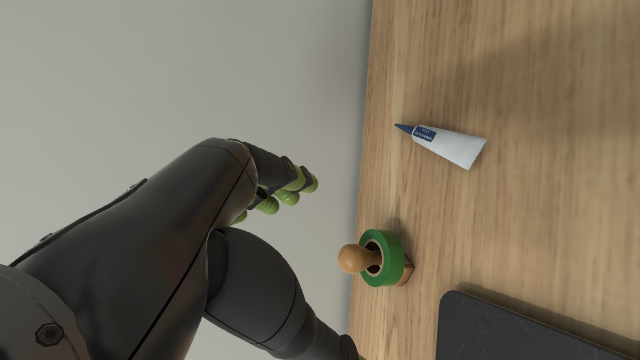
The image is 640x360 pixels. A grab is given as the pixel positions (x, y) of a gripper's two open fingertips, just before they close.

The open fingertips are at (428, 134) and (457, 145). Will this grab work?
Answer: No

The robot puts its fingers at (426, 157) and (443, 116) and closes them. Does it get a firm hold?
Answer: Yes

